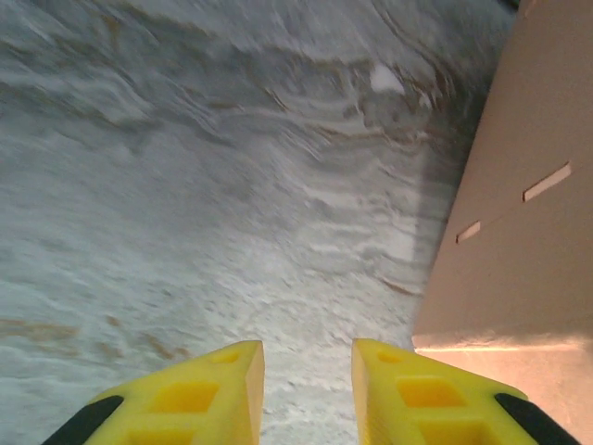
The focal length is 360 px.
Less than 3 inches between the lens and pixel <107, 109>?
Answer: No.
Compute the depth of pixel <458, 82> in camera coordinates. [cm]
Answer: 22.0
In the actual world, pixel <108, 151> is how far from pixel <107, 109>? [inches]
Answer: 0.7
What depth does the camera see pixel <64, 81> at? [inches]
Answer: 5.4
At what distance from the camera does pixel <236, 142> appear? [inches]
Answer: 6.2
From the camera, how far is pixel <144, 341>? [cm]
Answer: 12.7
